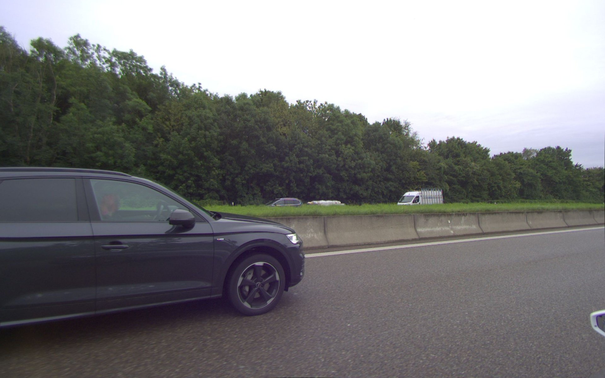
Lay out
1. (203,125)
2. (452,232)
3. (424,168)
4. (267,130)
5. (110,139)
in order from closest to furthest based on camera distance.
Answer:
(452,232), (110,139), (203,125), (267,130), (424,168)

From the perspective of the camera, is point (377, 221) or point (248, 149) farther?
point (248, 149)

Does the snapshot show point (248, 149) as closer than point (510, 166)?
Yes

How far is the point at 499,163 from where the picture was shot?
6797 centimetres

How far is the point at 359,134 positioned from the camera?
47389mm

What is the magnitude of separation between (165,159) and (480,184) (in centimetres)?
6030

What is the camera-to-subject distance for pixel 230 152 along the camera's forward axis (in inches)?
1747

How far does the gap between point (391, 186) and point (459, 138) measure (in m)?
27.4

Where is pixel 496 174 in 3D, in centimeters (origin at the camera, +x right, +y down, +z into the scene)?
(4085, -342, 6610)

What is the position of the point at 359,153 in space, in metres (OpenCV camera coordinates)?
(8.23, -5.46, 46.75)

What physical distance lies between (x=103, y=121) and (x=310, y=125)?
26.2 metres

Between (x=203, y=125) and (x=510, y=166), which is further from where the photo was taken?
(x=510, y=166)

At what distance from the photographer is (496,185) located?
219ft

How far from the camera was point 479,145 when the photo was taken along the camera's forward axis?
237 ft

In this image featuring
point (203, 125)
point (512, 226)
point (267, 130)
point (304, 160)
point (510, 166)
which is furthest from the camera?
point (510, 166)

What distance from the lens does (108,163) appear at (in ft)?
107

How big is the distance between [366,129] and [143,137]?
1327 inches

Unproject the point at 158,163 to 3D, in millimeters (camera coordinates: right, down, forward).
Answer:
(-16422, -3073, 34936)

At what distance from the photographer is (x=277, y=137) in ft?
132

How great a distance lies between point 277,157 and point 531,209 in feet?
100

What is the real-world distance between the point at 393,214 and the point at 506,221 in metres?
6.42

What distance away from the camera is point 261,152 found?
138ft

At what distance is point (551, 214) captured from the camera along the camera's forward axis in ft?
49.1
